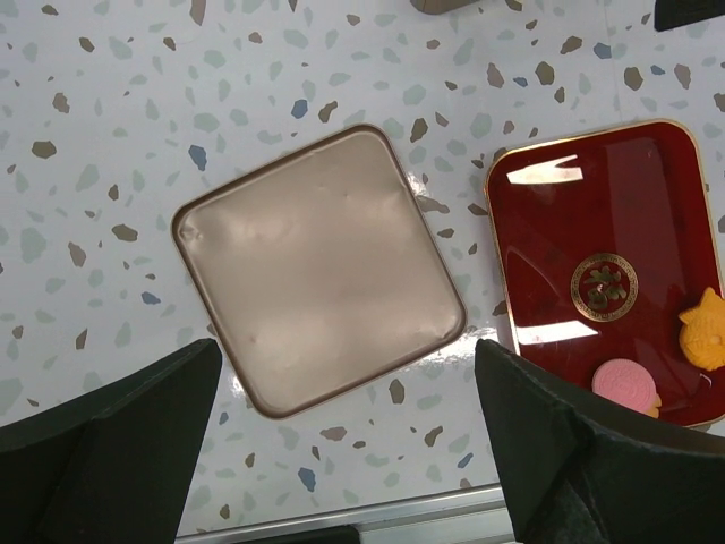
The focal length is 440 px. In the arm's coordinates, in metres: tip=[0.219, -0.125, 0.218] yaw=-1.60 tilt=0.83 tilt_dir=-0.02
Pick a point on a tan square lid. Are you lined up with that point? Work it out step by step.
Tan square lid: pixel (317, 266)
Spot straight below the gripper: (358, 303)
Offset right in the image ≈ -0.032 m
Offset up in the image ≈ 0.029 m
Image right, in the arm's axes = (cos(yaw), sin(yaw)) = (cos(-1.60), sin(-1.60)) = (-0.029, -1.000)
Image up, in the arm's axes = (-sin(yaw), cos(yaw)) = (1.000, -0.029)
Move = offset right × image right + offset up × image up = -0.032 × (-0.029, -1.000) + 0.029 × (1.000, -0.029) = (0.030, 0.031) m
New position = tip + move = (0.219, -0.125) + (0.030, 0.031) = (0.249, -0.094) m
Length of the move = √(0.030² + 0.031²) = 0.043 m
Lined up (within 0.02 m)? 0.043 ≥ 0.02, so no
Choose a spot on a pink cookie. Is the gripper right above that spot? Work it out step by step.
Pink cookie: pixel (627, 383)
Spot straight below the gripper: (358, 303)
Offset right in the image ≈ 0.208 m
Offset up in the image ≈ -0.061 m
Image right, in the arm's axes = (cos(yaw), sin(yaw)) = (cos(-1.60), sin(-1.60)) = (-0.029, -1.000)
Image up, in the arm's axes = (-sin(yaw), cos(yaw)) = (1.000, -0.029)
Move = offset right × image right + offset up × image up = 0.208 × (-0.029, -1.000) + (-0.061) × (1.000, -0.029) = (-0.067, -0.206) m
New position = tip + move = (0.219, -0.125) + (-0.067, -0.206) = (0.152, -0.331) m
Length of the move = √((-0.067)² + (-0.206)²) = 0.217 m
Lined up (within 0.02 m)? 0.217 ≥ 0.02, so no
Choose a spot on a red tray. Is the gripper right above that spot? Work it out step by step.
Red tray: pixel (589, 215)
Spot straight below the gripper: (358, 303)
Offset right in the image ≈ 0.185 m
Offset up in the image ≈ 0.070 m
Image right, in the arm's axes = (cos(yaw), sin(yaw)) = (cos(-1.60), sin(-1.60)) = (-0.029, -1.000)
Image up, in the arm's axes = (-sin(yaw), cos(yaw)) = (1.000, -0.029)
Move = offset right × image right + offset up × image up = 0.185 × (-0.029, -1.000) + 0.070 × (1.000, -0.029) = (0.065, -0.187) m
New position = tip + move = (0.219, -0.125) + (0.065, -0.187) = (0.284, -0.312) m
Length of the move = √(0.065² + (-0.187)²) = 0.198 m
Lined up (within 0.02 m)? 0.198 ≥ 0.02, so no
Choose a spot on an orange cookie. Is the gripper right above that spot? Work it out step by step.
Orange cookie: pixel (702, 329)
Spot straight below the gripper: (358, 303)
Offset right in the image ≈ 0.264 m
Offset up in the image ≈ -0.018 m
Image right, in the arm's axes = (cos(yaw), sin(yaw)) = (cos(-1.60), sin(-1.60)) = (-0.029, -1.000)
Image up, in the arm's axes = (-sin(yaw), cos(yaw)) = (1.000, -0.029)
Move = offset right × image right + offset up × image up = 0.264 × (-0.029, -1.000) + (-0.018) × (1.000, -0.029) = (-0.026, -0.263) m
New position = tip + move = (0.219, -0.125) + (-0.026, -0.263) = (0.193, -0.388) m
Length of the move = √((-0.026)² + (-0.263)²) = 0.264 m
Lined up (within 0.02 m)? 0.264 ≥ 0.02, so no
